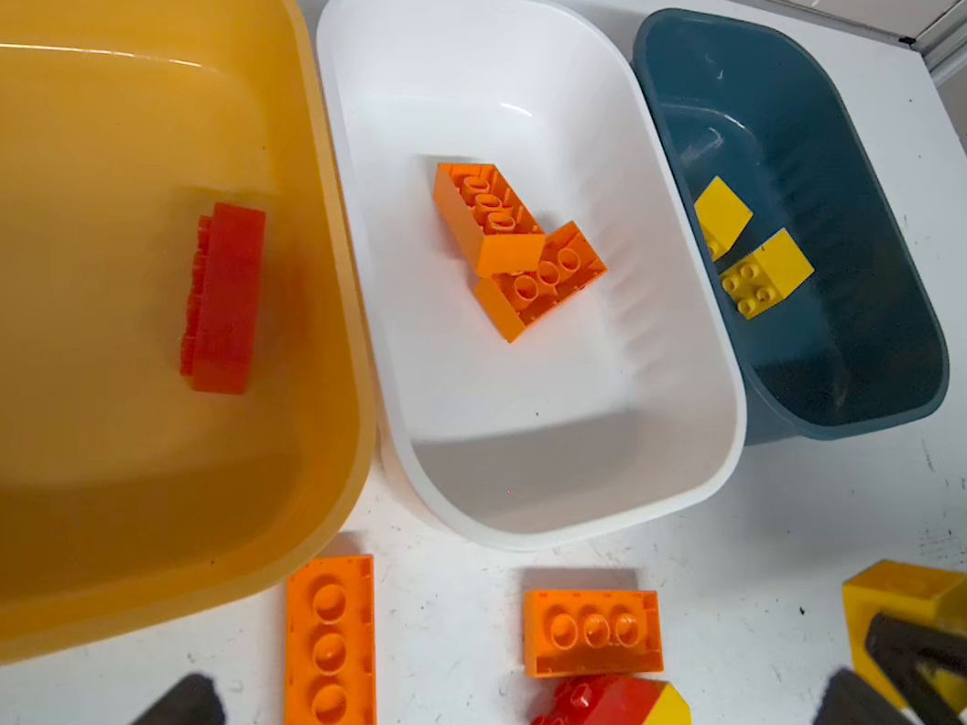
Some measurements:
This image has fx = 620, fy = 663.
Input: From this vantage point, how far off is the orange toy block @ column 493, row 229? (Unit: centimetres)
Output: The camera's distance to the orange toy block @ column 493, row 229 comes out to 28.1 centimetres.
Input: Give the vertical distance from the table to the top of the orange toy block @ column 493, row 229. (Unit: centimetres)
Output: The top of the orange toy block @ column 493, row 229 is 5.0 centimetres above the table.
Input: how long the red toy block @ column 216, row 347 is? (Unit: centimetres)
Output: The longest measurement of the red toy block @ column 216, row 347 is around 6.9 centimetres.
